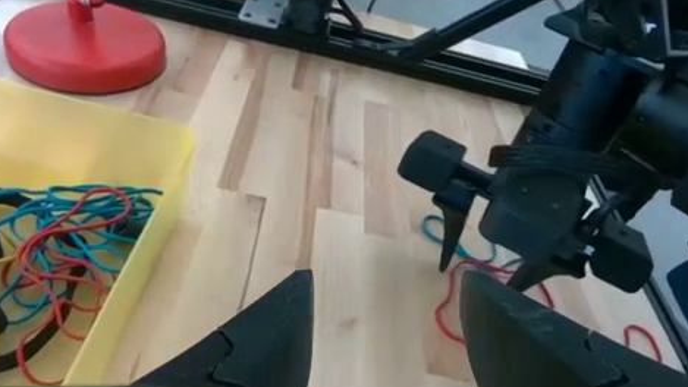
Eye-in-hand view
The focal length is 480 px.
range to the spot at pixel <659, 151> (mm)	274
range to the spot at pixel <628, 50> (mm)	278
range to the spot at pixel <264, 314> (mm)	80
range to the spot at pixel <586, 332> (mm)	74
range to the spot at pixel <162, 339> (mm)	298
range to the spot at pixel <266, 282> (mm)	350
